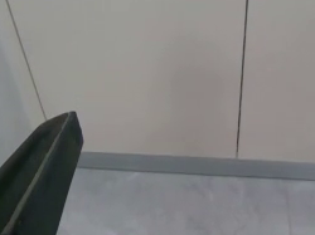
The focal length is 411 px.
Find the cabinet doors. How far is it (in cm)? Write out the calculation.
Pixel: (117, 24)
Edge pixels: (20, 33), (242, 33)
Size in the image = 242 - 20 = 222 px
True size ≈ 38.6 cm
Depth = focal length * true size / size in the image = 411 * 38.6 / 222 = 71.5 cm
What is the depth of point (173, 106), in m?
0.802
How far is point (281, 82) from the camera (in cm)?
74.8
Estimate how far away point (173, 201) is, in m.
0.962
